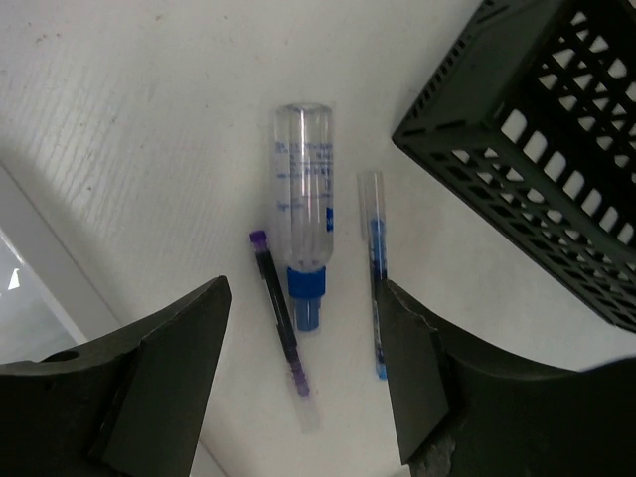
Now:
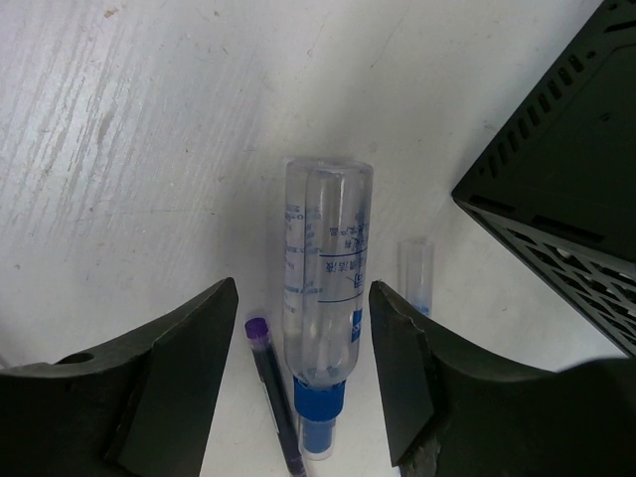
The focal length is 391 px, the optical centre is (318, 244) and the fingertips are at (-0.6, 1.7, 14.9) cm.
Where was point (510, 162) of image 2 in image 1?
[426, 106]
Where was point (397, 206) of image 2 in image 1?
[353, 146]
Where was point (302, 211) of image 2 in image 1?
[287, 147]
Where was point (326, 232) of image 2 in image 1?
[304, 155]
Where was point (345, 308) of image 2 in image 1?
[321, 209]
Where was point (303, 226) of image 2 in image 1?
[288, 158]
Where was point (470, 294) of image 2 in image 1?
[415, 215]
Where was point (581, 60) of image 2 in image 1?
[464, 41]
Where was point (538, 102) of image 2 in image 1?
[440, 69]
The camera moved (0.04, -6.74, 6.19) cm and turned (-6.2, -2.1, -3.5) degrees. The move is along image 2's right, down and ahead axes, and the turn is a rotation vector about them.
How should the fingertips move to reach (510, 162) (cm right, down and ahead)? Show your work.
Match in image 1: (426, 106)
Lens distortion: small
Corrected for the turn = (426, 106) rotated by (6.2, 2.1, 3.5) degrees = (457, 62)
Shift in y = 62 − 162 = -100 px
Pixels from centre = 62 − 244 = -182 px
Depth = (focal length × move down − pixels from centre × move ahead) / shift = (391 × (-6.74) − (-182) × 6.19) / (-100) = (-2635.34 − (-1126.58)) / (-100) = -1508.76 / (-100) = 15.1 cm
Right of the camera = (x − centre x) × depth / focal length = (510 − 318) × 15.1 / 391 = 7.4 cm
Down from the camera = (y − centre y) × depth / focal length = (162 − 244) × 15.1 / 391 = -3.2 cm
From the fingertips = (right, down, depth) − fingertips = (7.4, -3.2, 15.1) − (-0.6, 1.7, 14.9) = (8.0, -4.9, 0.2) cm
Would the fingertips close on that exact spot? no
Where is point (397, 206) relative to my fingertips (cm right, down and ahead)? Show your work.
Match in image 1: (353, 146)
Lens distortion: small
Corrected for the turn = (353, 146) rotated by (6.2, 2.1, 3.5) degrees = (376, 102)
Shift in y = 102 − 206 = -104 px
Pixels from centre = 102 − 244 = -142 px
Depth = (focal length × move down − pixels from centre × move ahead) / shift = (391 × (-6.74) − (-142) × 6.19) / (-104) = (-2635.34 − (-878.98)) / (-104) = -1756.36 / (-104) = 16.9 cm
Right of the camera = (x − centre x) × depth / focal length = (397 − 318) × 16.9 / 391 = 3.4 cm
Down from the camera = (y − centre y) × depth / focal length = (206 − 244) × 16.9 / 391 = -1.6 cm
From the fingertips = (right, down, depth) − fingertips = (3.4, -1.6, 16.9) − (-0.6, 1.7, 14.9) = (4.0, -3.3, 2.0) cm
Would the fingertips close on that exact spot? no
